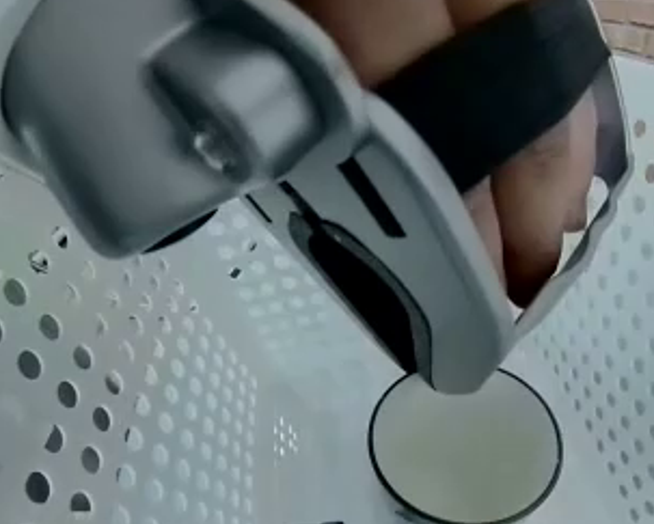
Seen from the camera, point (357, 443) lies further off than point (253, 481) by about 30 millimeters.
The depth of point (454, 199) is 70 millimeters.
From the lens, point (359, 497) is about 181 millimeters away.
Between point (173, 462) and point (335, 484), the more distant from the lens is point (335, 484).
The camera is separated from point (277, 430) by 230 millimeters.
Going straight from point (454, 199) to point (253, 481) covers 212 millimeters.
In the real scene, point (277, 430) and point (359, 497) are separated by 83 millimeters, point to point.
